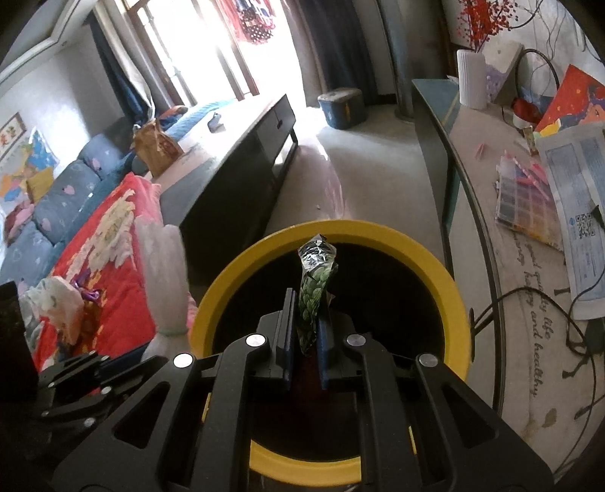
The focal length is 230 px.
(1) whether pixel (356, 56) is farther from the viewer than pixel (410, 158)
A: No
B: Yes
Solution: B
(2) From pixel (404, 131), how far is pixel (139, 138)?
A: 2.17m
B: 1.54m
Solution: B
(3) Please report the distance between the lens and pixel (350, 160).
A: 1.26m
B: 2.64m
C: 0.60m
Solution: A
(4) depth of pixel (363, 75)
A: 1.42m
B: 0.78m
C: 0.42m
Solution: A
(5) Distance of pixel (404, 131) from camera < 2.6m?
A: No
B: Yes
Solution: B
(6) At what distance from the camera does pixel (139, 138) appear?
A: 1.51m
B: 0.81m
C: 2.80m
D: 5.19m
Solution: B
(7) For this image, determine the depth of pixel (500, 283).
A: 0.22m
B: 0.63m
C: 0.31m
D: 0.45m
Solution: A
